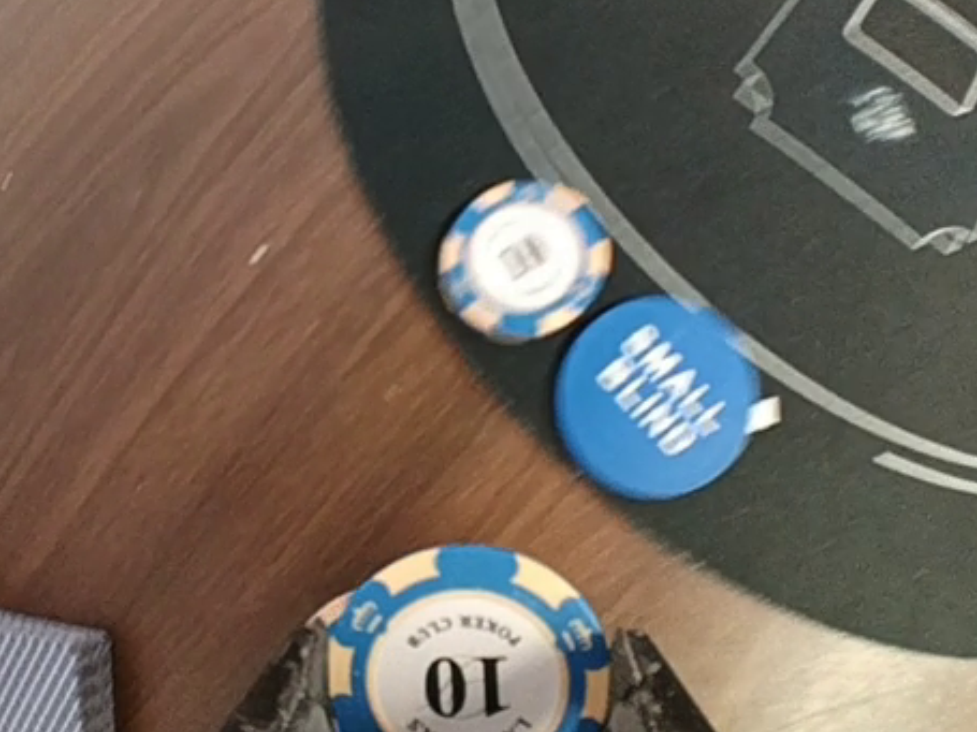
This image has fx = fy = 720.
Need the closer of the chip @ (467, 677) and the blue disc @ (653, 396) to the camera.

The chip

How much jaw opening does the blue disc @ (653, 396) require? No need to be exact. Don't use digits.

Five centimetres

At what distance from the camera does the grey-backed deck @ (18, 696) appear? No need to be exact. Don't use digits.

Fifteen centimetres

